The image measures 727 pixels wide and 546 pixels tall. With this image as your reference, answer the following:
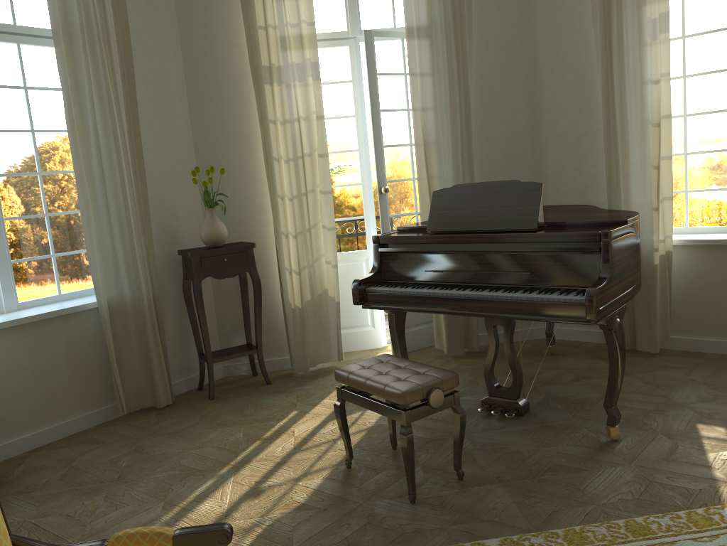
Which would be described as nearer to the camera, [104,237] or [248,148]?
[104,237]

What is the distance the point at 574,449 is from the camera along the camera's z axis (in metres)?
3.35

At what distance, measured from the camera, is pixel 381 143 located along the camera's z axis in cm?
516

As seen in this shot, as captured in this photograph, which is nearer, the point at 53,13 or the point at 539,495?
the point at 539,495

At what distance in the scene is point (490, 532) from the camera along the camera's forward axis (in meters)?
2.67

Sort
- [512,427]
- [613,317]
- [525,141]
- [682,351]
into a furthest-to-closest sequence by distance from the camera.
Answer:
[525,141]
[682,351]
[512,427]
[613,317]

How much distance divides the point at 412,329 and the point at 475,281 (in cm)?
194

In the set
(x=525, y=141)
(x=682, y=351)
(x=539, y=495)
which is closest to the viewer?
(x=539, y=495)

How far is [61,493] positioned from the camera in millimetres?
3413

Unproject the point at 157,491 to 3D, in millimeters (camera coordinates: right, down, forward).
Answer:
(-1085, 1152, 3322)

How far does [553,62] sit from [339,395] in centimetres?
337

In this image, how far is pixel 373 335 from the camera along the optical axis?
568 centimetres

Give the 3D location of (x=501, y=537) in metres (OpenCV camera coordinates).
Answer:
(0.57, 1.09, 2.61)

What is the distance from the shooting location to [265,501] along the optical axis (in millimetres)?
3110

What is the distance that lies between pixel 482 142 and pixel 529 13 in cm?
110

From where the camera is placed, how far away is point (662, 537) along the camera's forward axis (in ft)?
8.22

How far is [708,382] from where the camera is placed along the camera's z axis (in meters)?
4.13

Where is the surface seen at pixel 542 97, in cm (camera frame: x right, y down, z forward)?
(148, -144, 519)

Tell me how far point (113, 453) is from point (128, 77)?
2.52m

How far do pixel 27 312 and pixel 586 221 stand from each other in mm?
3560

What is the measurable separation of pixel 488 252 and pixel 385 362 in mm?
872

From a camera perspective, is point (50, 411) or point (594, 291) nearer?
point (594, 291)

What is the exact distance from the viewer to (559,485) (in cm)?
300
